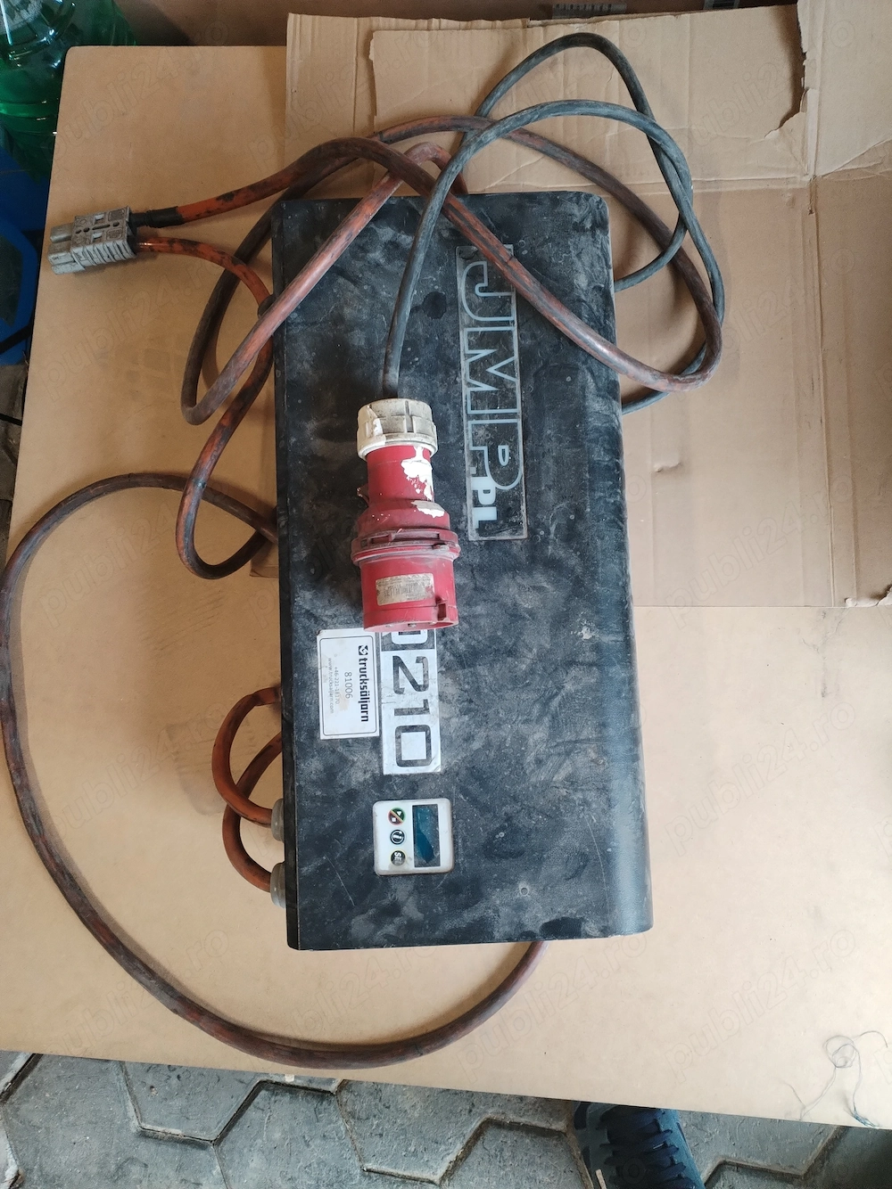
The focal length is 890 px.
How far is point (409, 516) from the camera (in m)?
0.572
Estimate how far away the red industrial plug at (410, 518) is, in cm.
60.9
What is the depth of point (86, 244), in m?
0.908
